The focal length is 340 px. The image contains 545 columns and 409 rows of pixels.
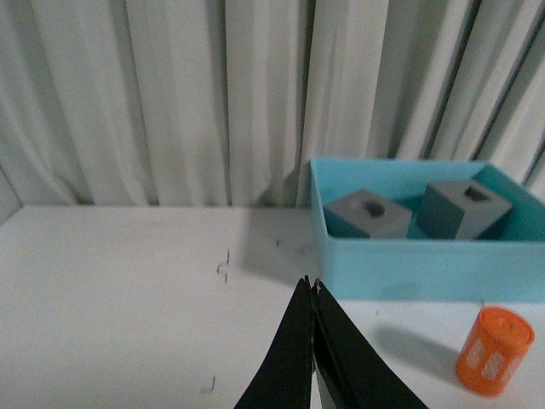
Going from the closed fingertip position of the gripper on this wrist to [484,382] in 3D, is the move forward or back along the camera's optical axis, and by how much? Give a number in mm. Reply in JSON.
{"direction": "forward", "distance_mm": 228}

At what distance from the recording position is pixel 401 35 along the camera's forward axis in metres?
0.488

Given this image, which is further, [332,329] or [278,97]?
[278,97]

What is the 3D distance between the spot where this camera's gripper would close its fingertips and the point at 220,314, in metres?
0.350

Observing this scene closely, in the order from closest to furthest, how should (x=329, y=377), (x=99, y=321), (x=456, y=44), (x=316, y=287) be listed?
(x=329, y=377) → (x=316, y=287) → (x=99, y=321) → (x=456, y=44)

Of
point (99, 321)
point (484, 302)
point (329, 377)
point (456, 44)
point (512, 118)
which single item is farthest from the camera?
point (512, 118)

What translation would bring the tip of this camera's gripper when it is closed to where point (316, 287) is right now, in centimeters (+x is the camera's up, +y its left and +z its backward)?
(0.0, -0.3, 0.8)

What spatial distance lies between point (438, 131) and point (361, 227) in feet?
0.858

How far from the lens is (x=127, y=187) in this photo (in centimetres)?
60.3

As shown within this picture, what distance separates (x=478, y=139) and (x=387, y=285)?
33.0 cm

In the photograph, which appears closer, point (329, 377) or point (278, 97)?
point (329, 377)

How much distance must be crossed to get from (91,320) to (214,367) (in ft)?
0.561

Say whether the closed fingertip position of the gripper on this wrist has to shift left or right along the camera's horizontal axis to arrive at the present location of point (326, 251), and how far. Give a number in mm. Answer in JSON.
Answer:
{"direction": "right", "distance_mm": 56}

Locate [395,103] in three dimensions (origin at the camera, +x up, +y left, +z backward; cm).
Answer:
(17.2, -20.0, -54.9)

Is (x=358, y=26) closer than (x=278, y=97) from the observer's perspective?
Yes

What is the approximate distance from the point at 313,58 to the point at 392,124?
0.185 m

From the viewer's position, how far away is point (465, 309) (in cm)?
43.8

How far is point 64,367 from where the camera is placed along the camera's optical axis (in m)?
0.362

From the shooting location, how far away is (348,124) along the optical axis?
0.545 m

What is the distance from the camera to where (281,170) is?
0.596 meters

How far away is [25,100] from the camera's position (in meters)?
0.518

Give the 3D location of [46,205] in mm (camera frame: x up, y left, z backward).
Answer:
(7, 424, -633)

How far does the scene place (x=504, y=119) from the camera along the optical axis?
21.55 inches

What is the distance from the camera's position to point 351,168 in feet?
1.929

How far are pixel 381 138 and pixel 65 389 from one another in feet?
1.823

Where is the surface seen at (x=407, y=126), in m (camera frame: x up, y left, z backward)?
(0.137, -0.224, -0.560)

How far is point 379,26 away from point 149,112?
0.357m
